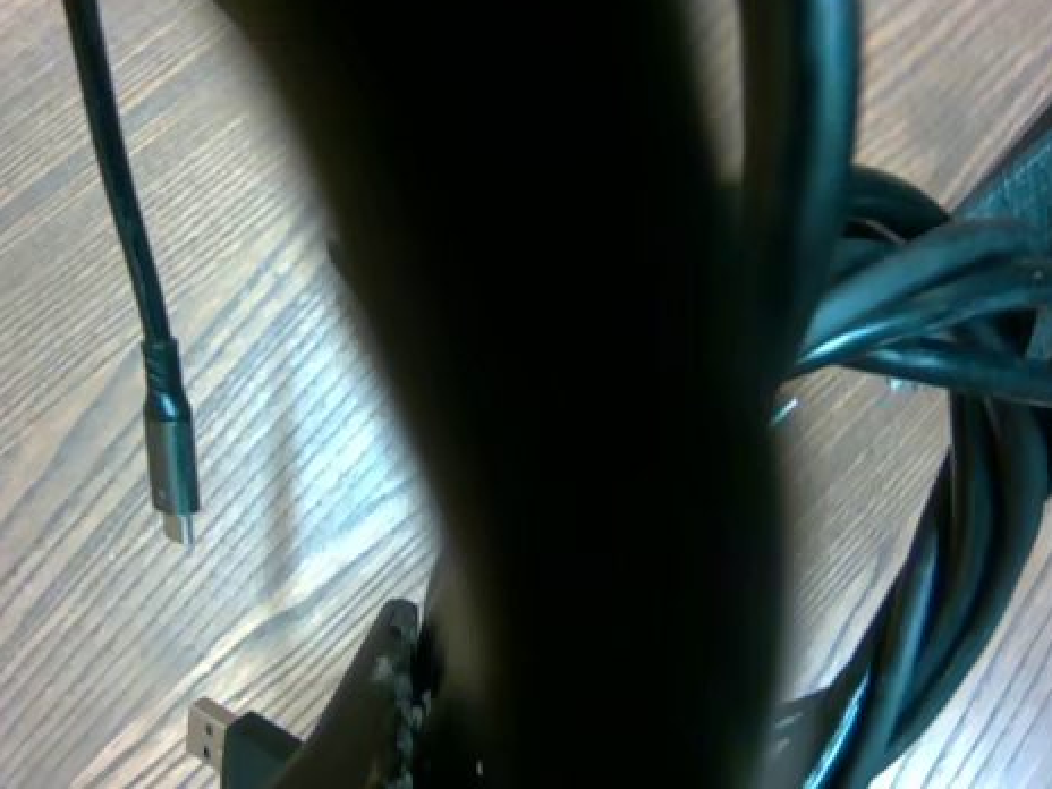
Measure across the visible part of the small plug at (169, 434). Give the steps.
Physical size ≈ 8.5 cm
Opposite edges: (161, 342), (180, 543)
Size in pixels = √((180 - 161)² + (543 - 342)²) = 202 px
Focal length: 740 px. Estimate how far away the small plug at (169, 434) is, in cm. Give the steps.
Distance from the camera = focal length × physical size / size in pixels = 740 × 8.5 / 202 = 31.1 cm
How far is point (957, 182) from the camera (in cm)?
34.8
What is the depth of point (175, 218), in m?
0.33
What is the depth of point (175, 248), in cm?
32.8
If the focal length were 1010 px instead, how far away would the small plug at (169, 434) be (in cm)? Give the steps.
Distance from the camera = focal length × physical size / size in pixels = 1010 × 8.5 / 202 = 42.5 cm
